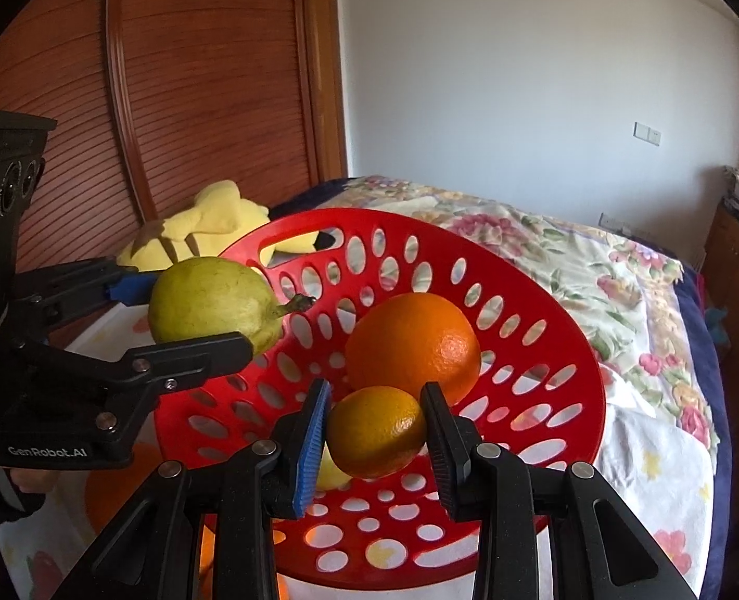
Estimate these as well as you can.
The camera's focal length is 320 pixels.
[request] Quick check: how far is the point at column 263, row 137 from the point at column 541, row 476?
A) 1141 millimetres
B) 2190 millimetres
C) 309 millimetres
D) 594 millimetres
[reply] A)
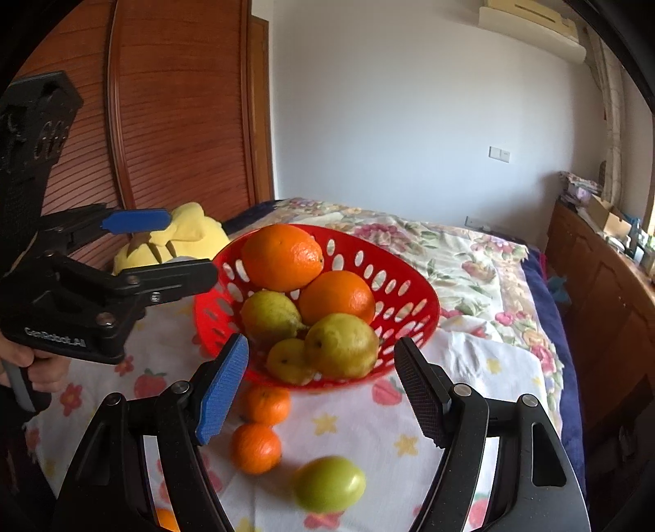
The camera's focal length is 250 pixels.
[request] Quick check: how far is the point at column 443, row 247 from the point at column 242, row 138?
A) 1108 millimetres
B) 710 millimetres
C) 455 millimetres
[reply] A)
